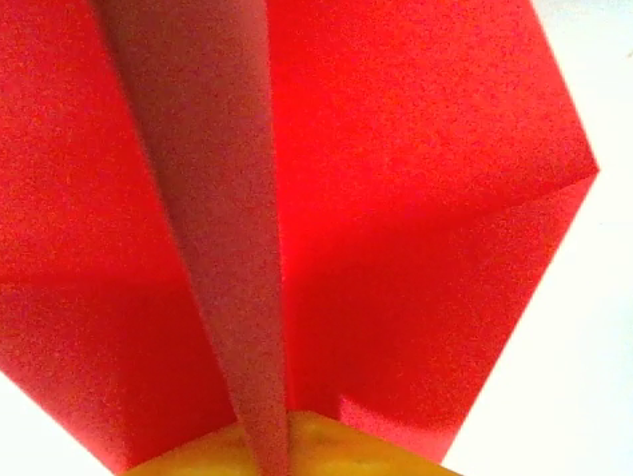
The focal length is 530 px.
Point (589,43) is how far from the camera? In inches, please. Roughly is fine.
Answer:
Approximately 5in.
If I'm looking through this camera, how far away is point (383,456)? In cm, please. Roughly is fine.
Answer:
Estimated at 7cm.
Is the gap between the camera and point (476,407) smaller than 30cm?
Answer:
yes
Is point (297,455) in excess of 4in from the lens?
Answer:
no
